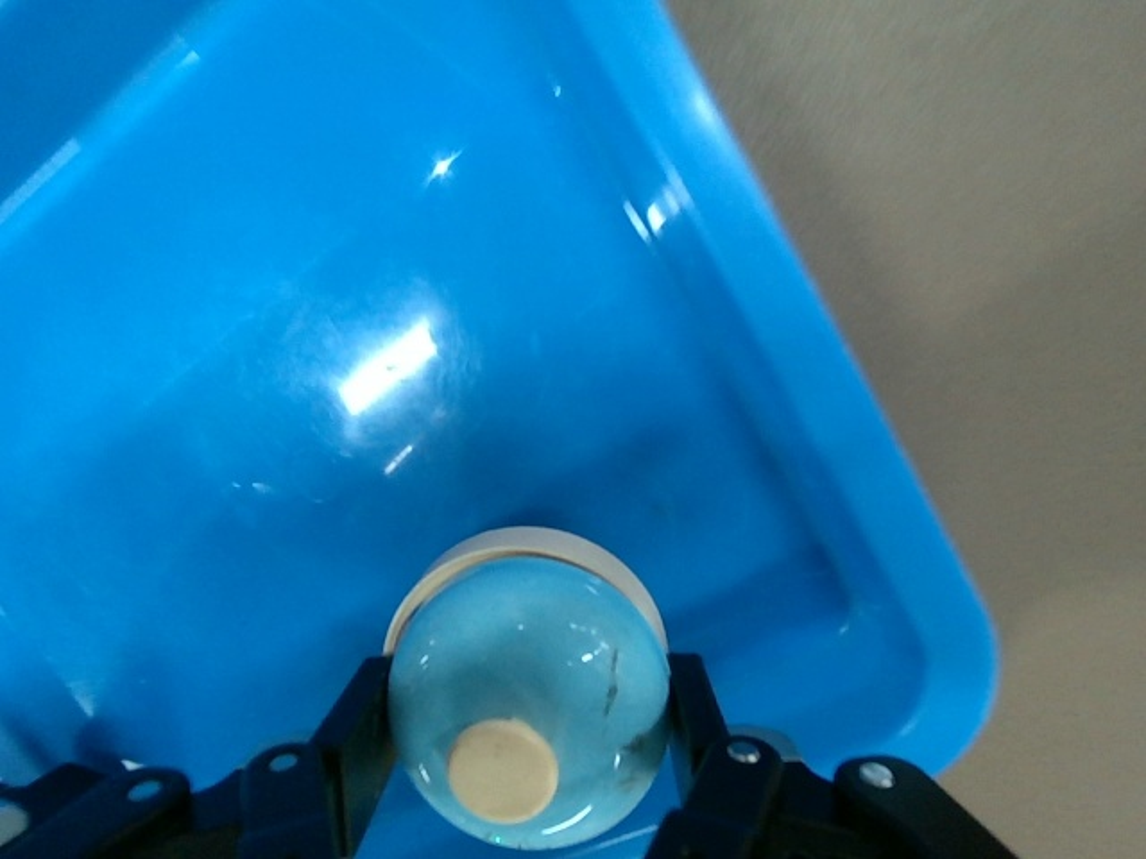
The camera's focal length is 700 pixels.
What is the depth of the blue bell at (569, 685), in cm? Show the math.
Physical span ≈ 5.6 cm
Opposite edges: (389, 698), (669, 679)
Span in the image = √((669 - 389)² + (698 - 679)²) = 281 px
Depth = focal length · physical span / span in the image = 700 · 5.6 / 281 = 14.0 cm
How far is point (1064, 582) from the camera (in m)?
0.172
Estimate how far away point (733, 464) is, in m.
0.175
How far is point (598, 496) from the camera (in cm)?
18.4
